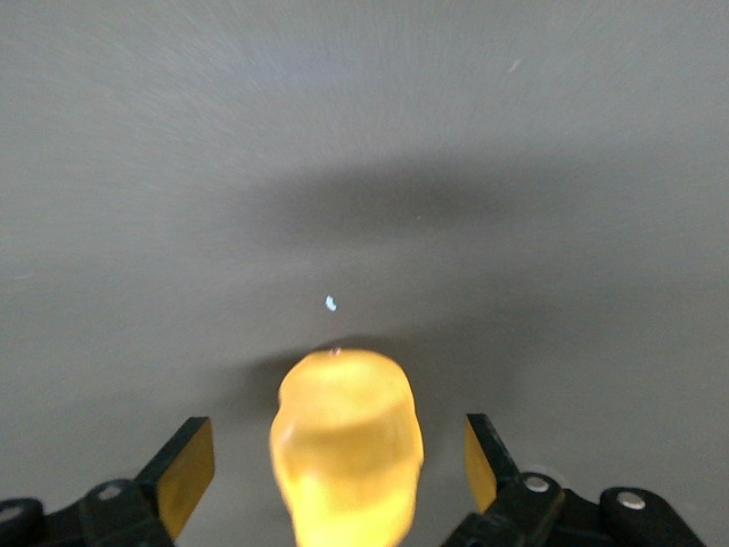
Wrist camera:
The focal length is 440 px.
From the camera's viewpoint, is the surface at [76, 105] closer in than the surface at [449, 332]?
Answer: yes
From the camera, how far is the surface at [630, 419] (centimeters)? Number only.
Answer: 22.6
How far is the surface at [79, 274] away from the surface at [630, 419] (centimeters)? Number only.
Answer: 26.9
Is the surface at [480, 299] nearer the camera than the surface at [318, 445], or is it the reverse?
Answer: surface at [318, 445]
Estimate the camera's range to the surface at [79, 274]. I need it in centimeters. Number only.
Answer: 18.1
Camera-to-surface at [607, 245] range (centimeters)? Number only.
Answer: 19.7
